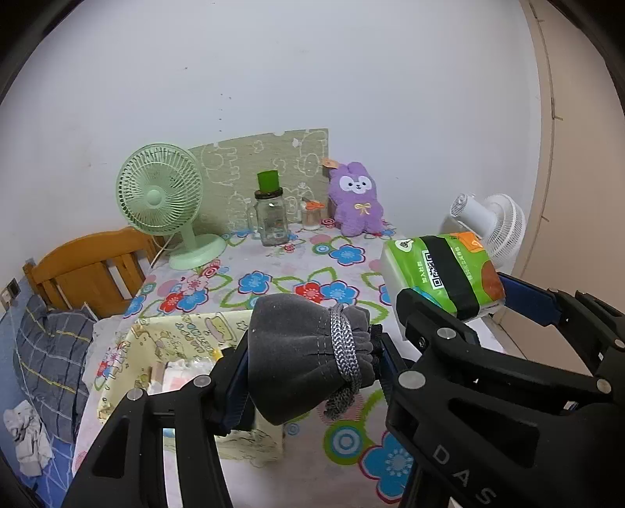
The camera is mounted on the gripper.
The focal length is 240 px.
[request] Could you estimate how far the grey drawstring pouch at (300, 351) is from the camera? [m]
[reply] 0.088m.
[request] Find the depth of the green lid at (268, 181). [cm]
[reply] 53.4cm.
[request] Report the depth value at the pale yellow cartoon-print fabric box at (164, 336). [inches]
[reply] 10.8in.
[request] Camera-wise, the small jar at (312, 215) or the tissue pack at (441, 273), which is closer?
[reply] The tissue pack.
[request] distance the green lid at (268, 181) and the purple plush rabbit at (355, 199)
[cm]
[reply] 22.9cm.
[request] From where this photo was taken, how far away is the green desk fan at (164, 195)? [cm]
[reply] 40.6cm.
